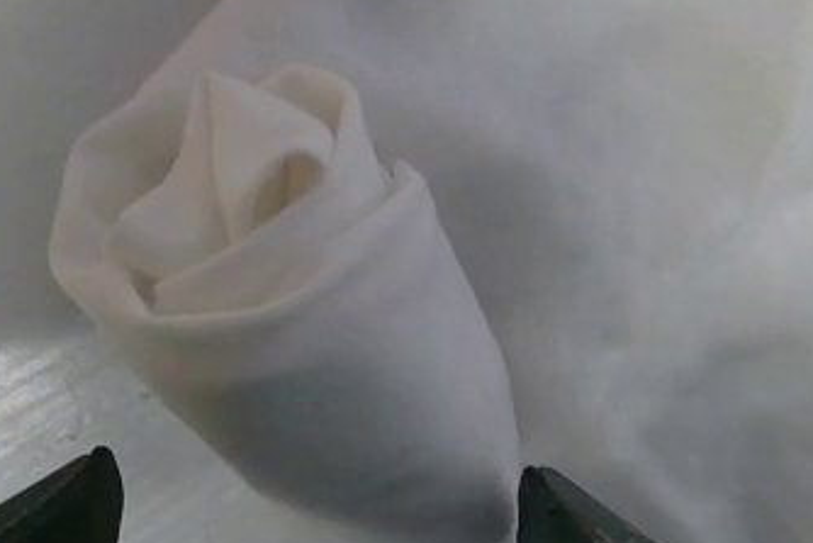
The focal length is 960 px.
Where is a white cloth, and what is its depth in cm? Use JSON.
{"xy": [273, 276], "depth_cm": 13.5}
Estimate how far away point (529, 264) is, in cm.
19.3
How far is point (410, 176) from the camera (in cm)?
14.5
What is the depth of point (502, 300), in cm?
19.4
